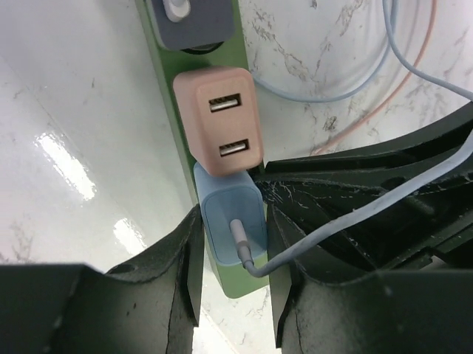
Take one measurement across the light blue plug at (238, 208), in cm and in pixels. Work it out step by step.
Actual size: about 2.7 cm
Endpoints: (203, 216), (262, 204)
Apparent size = sqrt((262 - 203)^2 + (216 - 204)^2) = 60 px
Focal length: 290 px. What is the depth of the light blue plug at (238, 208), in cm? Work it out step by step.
Distance from the camera = focal length * actual size / apparent size = 290 * 2.7 / 60 = 13.1 cm
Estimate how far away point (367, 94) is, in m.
0.226
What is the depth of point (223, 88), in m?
0.115
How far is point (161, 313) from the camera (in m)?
0.063
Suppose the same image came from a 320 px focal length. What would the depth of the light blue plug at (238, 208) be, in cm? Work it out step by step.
Distance from the camera = focal length * actual size / apparent size = 320 * 2.7 / 60 = 14.4 cm
